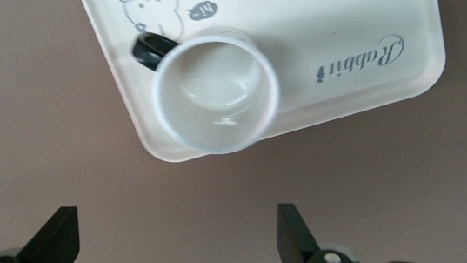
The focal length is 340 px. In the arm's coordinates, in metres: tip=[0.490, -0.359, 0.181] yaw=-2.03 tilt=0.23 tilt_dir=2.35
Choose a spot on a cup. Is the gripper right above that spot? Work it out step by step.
Cup: pixel (214, 84)
Going straight down, the gripper lands at: (204, 90)
Offset right in the picture ~ 0.010 m
Offset up in the picture ~ 0.005 m
Picture right, in the arm's axes = (cos(yaw), sin(yaw)) = (cos(-2.03), sin(-2.03)) = (-0.443, -0.896)
Picture up, in the arm's axes = (-sin(yaw), cos(yaw)) = (0.896, -0.443)
Move = offset right * picture right + offset up * picture up = 0.010 * (-0.443, -0.896) + 0.005 * (0.896, -0.443) = (0.000, -0.011) m
Target = tip + move = (0.490, -0.359) + (0.000, -0.011) = (0.490, -0.370) m
Distance to move = sqrt(0.000**2 + (-0.011)**2) = 0.011 m
Lined up (within 0.02 m)? 0.011 < 0.02, so yes
